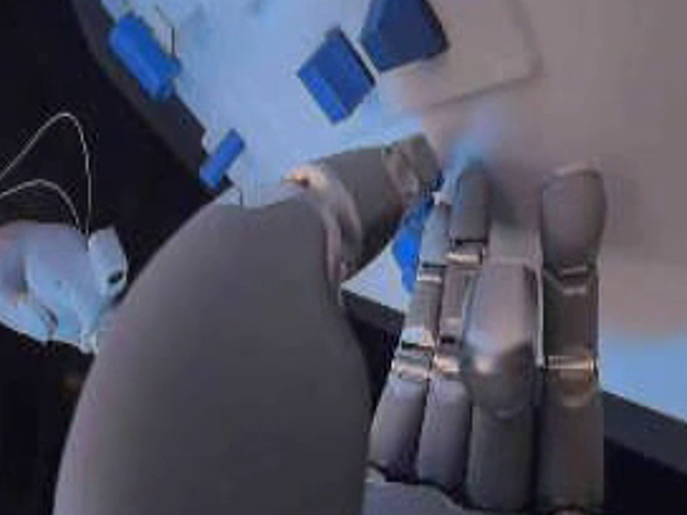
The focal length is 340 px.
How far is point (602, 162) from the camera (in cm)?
8.3
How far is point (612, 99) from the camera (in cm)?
6.9
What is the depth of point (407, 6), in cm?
7.7
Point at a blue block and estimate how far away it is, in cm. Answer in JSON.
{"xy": [334, 76], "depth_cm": 10.8}
